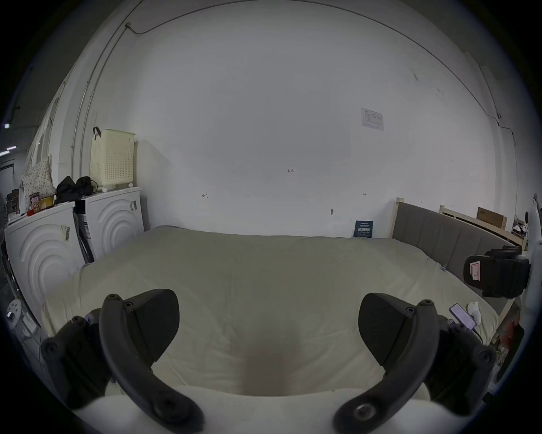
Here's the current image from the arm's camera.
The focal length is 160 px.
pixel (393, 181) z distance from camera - 1082 millimeters
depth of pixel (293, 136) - 1050 millimeters
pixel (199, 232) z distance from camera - 1104 millimeters
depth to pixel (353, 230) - 1198 millimeters
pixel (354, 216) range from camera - 1172 millimeters
